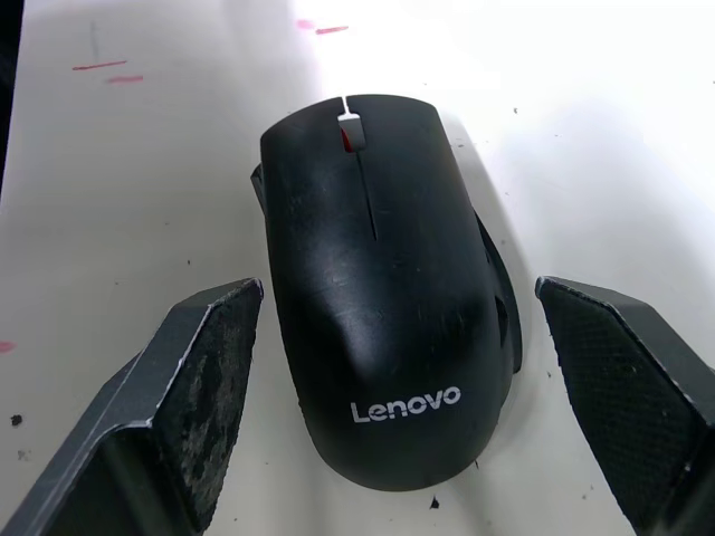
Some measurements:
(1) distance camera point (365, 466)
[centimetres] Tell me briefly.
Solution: It's roughly 10 cm from the lens.
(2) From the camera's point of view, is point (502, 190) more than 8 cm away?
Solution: yes
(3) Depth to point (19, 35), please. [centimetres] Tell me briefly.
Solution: Close to 19 cm.
